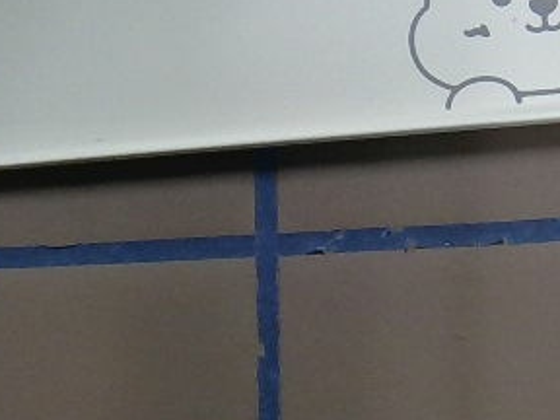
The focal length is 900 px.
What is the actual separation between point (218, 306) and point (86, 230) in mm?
70

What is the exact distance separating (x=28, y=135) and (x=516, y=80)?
217 mm

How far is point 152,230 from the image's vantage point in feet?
1.30

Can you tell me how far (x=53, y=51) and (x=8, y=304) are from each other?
0.383ft

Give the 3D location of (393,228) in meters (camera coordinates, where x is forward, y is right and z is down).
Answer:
(0.375, 0.048, 0.008)

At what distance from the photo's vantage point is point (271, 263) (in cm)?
38.2

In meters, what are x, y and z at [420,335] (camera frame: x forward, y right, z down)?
(0.364, 0.058, 0.051)

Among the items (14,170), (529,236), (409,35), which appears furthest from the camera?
(14,170)

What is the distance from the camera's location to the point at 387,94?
1.261ft

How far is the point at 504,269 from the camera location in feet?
1.19

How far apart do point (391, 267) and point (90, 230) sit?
134 mm

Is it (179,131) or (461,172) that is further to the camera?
(179,131)

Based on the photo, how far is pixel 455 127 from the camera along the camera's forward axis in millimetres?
368

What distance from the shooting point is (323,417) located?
0.37 metres

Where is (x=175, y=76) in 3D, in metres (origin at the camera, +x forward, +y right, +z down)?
(0.406, -0.046, -0.059)

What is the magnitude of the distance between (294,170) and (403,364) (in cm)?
9.5

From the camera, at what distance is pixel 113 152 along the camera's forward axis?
1.301 ft

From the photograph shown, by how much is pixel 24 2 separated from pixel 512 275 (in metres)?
0.25

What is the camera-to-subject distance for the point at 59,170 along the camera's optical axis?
0.41m

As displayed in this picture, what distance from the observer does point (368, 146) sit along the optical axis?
38.4 cm

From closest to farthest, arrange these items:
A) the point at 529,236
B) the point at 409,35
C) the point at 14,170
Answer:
the point at 529,236 → the point at 409,35 → the point at 14,170

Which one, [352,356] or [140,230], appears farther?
[140,230]
